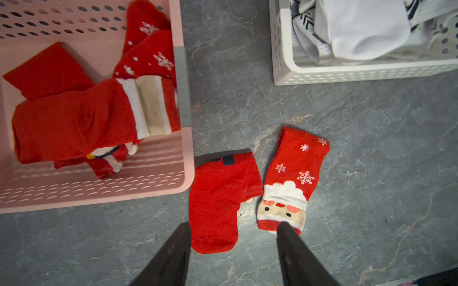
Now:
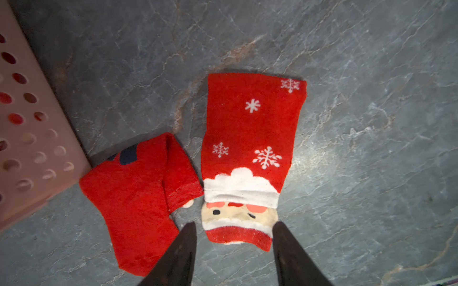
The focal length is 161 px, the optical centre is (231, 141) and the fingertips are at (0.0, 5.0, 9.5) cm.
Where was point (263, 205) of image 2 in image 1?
[298, 207]
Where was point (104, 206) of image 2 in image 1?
[195, 191]
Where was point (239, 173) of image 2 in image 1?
[288, 184]
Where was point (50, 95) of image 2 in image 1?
[190, 116]
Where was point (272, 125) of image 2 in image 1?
[312, 160]
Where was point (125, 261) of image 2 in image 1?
[192, 238]
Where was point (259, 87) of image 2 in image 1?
[308, 139]
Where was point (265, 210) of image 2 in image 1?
[298, 211]
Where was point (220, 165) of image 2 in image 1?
[277, 177]
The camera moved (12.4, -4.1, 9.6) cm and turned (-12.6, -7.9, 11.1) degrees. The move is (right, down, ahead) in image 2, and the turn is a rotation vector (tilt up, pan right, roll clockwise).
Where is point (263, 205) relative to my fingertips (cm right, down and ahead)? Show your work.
Match in image 1: (298, 207)
Lens distortion: small
With the camera's turn undone = (298, 207) rotated by (12.6, 7.9, -11.1) degrees = (330, 156)
Shift in x = 330 - 263 = 67 px
Pixels from centre = 330 - 231 = 99 px
Depth = (focal length · move right - pixels from centre · move ahead) / shift = (161 · 12.4 - 99 · 9.6) / 67 = (1996.4 - 950.4) / 67 = 1046 / 67 = 15.6 cm
Right of the camera ≈ 3.2 cm
Down from the camera ≈ 5.9 cm
From the fingertips = (right, down, depth) - fingertips = (3.2, 5.9, 15.6) - (0.0, 5.0, 9.5) = (3.2, 0.9, 6.1) cm
Between the fingers? no
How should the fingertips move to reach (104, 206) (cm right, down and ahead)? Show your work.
Match in image 1: (195, 191)
Lens distortion: small
With the camera's turn undone = (195, 191) rotated by (12.6, 7.9, -11.1) degrees = (225, 157)
Shift in x = 225 - 104 = 121 px
Pixels from centre = 225 - 231 = -6 px
Depth = (focal length · move right - pixels from centre · move ahead) / shift = (161 · 12.4 - (-6) · 9.6) / 121 = (1996.4 - (-57.6)) / 121 = 2054 / 121 = 17.0 cm
Right of the camera ≈ -13.5 cm
Down from the camera ≈ 6.5 cm
From the fingertips = (right, down, depth) - fingertips = (-13.5, 6.5, 17.0) - (0.0, 5.0, 9.5) = (-13.5, 1.5, 7.5) cm
Between the fingers? no
